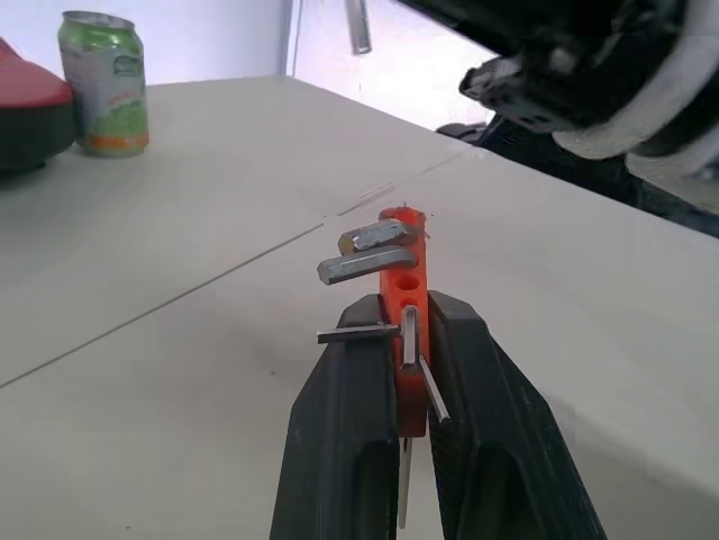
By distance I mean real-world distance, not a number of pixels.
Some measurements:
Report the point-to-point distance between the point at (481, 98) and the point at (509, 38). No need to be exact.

approx 3 centimetres

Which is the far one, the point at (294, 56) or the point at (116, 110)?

the point at (294, 56)

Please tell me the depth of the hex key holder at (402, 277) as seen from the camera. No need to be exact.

Approximately 9 centimetres.

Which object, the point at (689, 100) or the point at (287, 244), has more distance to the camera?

The point at (287, 244) is deeper.

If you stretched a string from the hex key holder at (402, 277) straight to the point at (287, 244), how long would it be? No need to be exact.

Looks like 26 centimetres.

